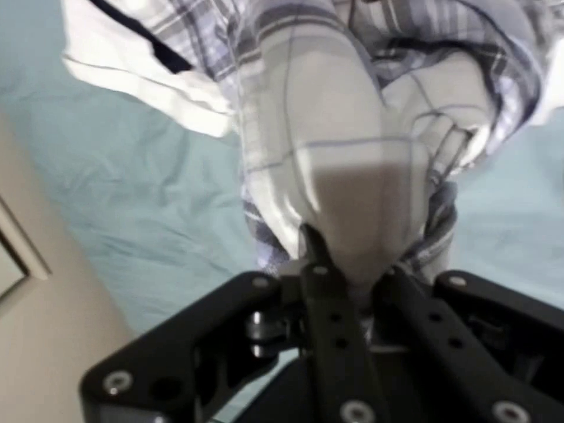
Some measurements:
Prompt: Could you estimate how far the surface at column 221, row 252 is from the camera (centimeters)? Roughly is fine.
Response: Approximately 78 cm.

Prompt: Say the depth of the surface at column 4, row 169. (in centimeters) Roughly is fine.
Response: About 115 cm.

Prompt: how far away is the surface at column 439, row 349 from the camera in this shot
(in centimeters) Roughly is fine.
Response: Depth: 9 cm.

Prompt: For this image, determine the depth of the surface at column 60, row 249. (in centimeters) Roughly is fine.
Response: Its depth is about 131 cm.

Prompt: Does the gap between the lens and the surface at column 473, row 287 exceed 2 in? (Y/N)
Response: Y.

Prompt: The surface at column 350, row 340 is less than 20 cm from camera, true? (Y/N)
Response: Y.

